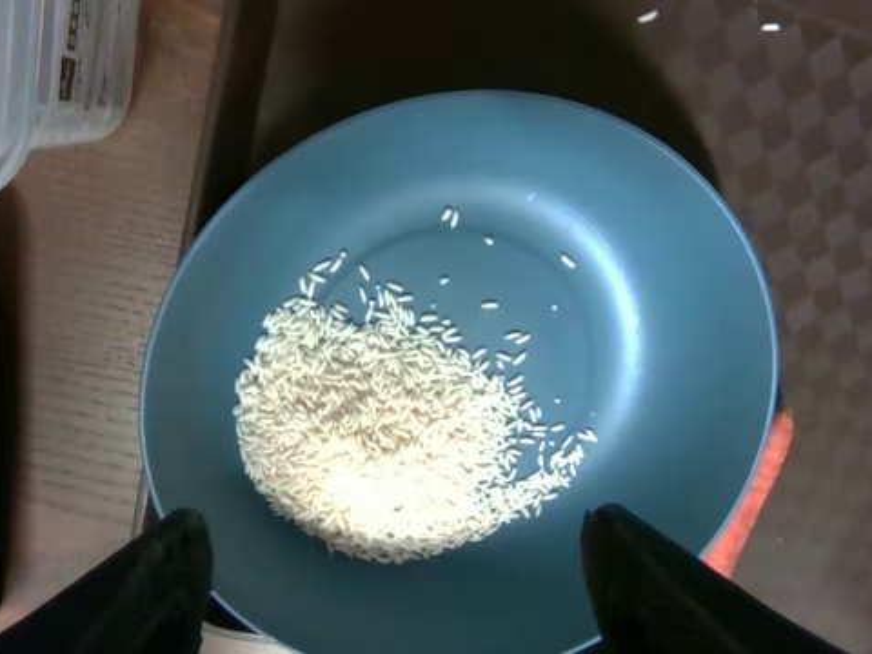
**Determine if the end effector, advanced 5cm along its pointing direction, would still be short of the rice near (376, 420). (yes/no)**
Yes.

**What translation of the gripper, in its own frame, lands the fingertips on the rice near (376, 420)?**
0.7cm to the left, 5.8cm down, 11.5cm forward.

